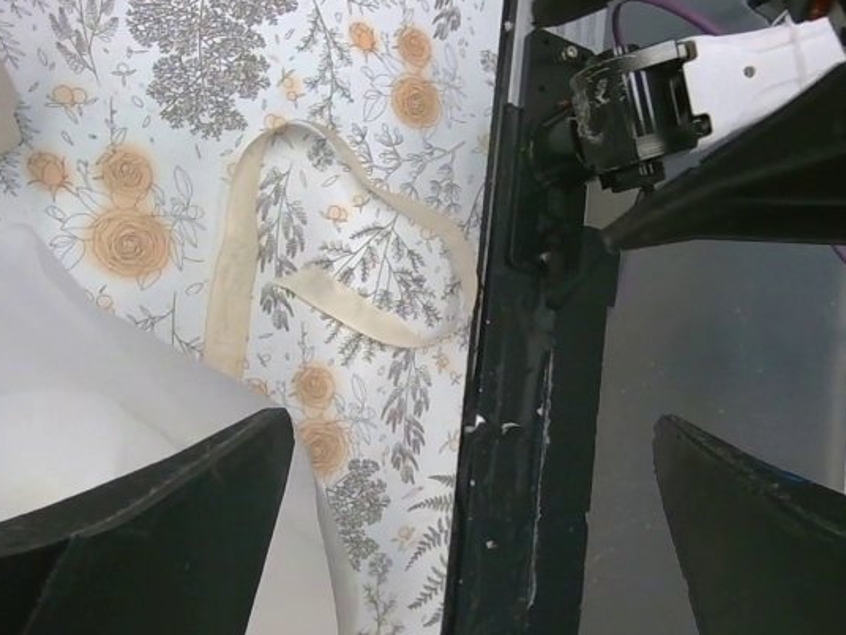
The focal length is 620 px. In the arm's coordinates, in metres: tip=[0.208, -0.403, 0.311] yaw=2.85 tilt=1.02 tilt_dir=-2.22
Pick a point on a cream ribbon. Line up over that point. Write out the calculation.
Cream ribbon: pixel (226, 337)
Where the gripper would land: (253, 397)
Error right in the picture ~ -0.018 m
Error up in the picture ~ 0.039 m
Picture right, in the arm's axes = (cos(yaw), sin(yaw)) = (cos(2.85), sin(2.85)) = (-0.958, 0.287)
Picture up, in the arm's axes = (-sin(yaw), cos(yaw)) = (-0.287, -0.958)
Move = error right * picture right + error up * picture up = -0.018 * (-0.958, 0.287) + 0.039 * (-0.287, -0.958) = (0.006, -0.043) m
New position = tip + move = (0.208, -0.403) + (0.006, -0.043) = (0.214, -0.446) m
Distance to move = sqrt(0.006**2 + (-0.043)**2) = 0.043 m
Lined up before the move (within 0.02 m)? 0.043 >= 0.02, so no
